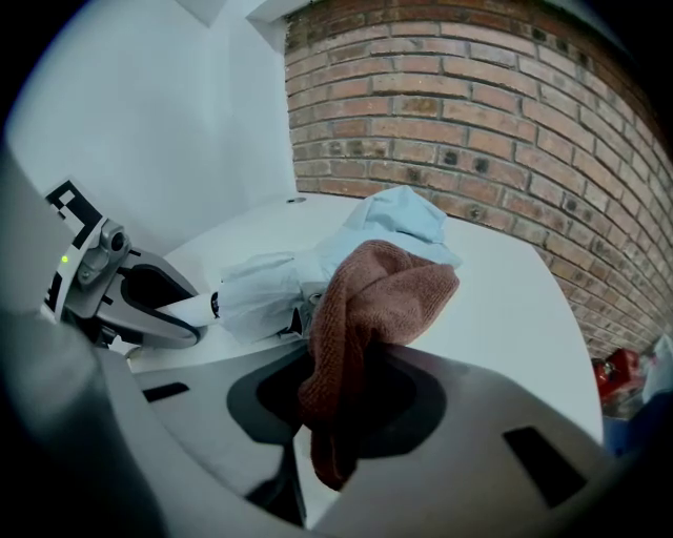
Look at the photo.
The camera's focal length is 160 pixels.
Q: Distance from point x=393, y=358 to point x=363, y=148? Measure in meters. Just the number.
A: 0.504
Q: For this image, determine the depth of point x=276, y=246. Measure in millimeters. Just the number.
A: 275
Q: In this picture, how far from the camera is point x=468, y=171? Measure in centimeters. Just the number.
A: 29.8
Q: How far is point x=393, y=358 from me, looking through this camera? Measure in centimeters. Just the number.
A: 7.4
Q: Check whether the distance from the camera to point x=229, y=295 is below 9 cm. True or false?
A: False.
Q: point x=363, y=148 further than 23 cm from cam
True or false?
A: True.
